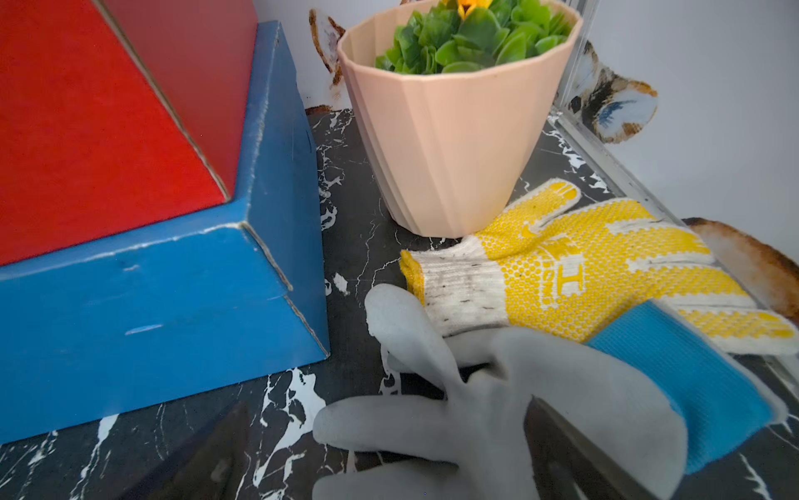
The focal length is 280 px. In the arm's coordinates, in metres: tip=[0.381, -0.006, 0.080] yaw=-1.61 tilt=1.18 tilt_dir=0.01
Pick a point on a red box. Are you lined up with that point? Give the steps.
Red box: pixel (86, 129)
Where the gripper would land, going straight down: (400, 437)
Error right in the picture: about -0.067 m
Error up in the picture: about 0.043 m
Picture right, in the arm's axes = (cos(yaw), sin(yaw)) = (cos(-1.61), sin(-1.61)) = (-0.039, -0.999)
Picture up, in the arm's axes = (-sin(yaw), cos(yaw)) = (0.999, -0.039)
Move = error right * picture right + error up * picture up = -0.067 * (-0.039, -0.999) + 0.043 * (0.999, -0.039) = (0.046, 0.065) m
New position = tip + move = (0.381, -0.006) + (0.046, 0.065) = (0.427, 0.059) m
Distance to move = sqrt(0.046^2 + 0.065^2) = 0.080 m
Lined up (within 0.02 m)? 0.080 >= 0.02, so no
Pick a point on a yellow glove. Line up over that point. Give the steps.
Yellow glove: pixel (584, 268)
Where the gripper would land, going straight down: (400, 437)
Error right in the picture: about 0.120 m
Error up in the picture: about 0.087 m
Picture right, in the arm's axes = (cos(yaw), sin(yaw)) = (cos(-1.61), sin(-1.61)) = (-0.039, -0.999)
Picture up, in the arm's axes = (-sin(yaw), cos(yaw)) = (0.999, -0.039)
Move = error right * picture right + error up * picture up = 0.120 * (-0.039, -0.999) + 0.087 * (0.999, -0.039) = (0.082, -0.123) m
New position = tip + move = (0.381, -0.006) + (0.082, -0.123) = (0.463, -0.129) m
Distance to move = sqrt(0.082^2 + (-0.123)^2) = 0.148 m
Lined up before the move (within 0.02 m)? 0.148 >= 0.02, so no
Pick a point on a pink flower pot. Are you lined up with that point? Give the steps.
Pink flower pot: pixel (445, 143)
Where the gripper would land, going straight down: (400, 437)
Error right in the picture: about 0.034 m
Error up in the picture: about 0.114 m
Picture right, in the arm's axes = (cos(yaw), sin(yaw)) = (cos(-1.61), sin(-1.61)) = (-0.039, -0.999)
Picture up, in the arm's axes = (-sin(yaw), cos(yaw)) = (0.999, -0.039)
Move = error right * picture right + error up * picture up = 0.034 * (-0.039, -0.999) + 0.114 * (0.999, -0.039) = (0.113, -0.038) m
New position = tip + move = (0.381, -0.006) + (0.113, -0.038) = (0.494, -0.044) m
Distance to move = sqrt(0.113^2 + (-0.038)^2) = 0.119 m
Lined up (within 0.02 m)? 0.119 >= 0.02, so no
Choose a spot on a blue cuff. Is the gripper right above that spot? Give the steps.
Blue cuff: pixel (688, 379)
Where the gripper would land, going straight down: (400, 437)
Error right in the picture: about 0.139 m
Error up in the picture: about 0.021 m
Picture right, in the arm's axes = (cos(yaw), sin(yaw)) = (cos(-1.61), sin(-1.61)) = (-0.039, -0.999)
Picture up, in the arm's axes = (-sin(yaw), cos(yaw)) = (0.999, -0.039)
Move = error right * picture right + error up * picture up = 0.139 * (-0.039, -0.999) + 0.021 * (0.999, -0.039) = (0.016, -0.140) m
New position = tip + move = (0.381, -0.006) + (0.016, -0.140) = (0.397, -0.146) m
Distance to move = sqrt(0.016^2 + (-0.140)^2) = 0.141 m
Lined up (within 0.02 m)? 0.141 >= 0.02, so no
